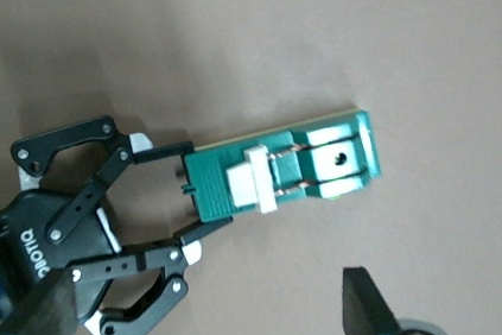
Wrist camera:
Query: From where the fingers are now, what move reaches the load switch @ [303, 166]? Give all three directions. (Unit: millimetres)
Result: 50 millimeters right, 14 millimeters up and 118 millimeters forward, relative to the hand.
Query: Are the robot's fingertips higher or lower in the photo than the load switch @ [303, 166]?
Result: In the photo, the robot's fingertips appear lower than the load switch @ [303, 166].
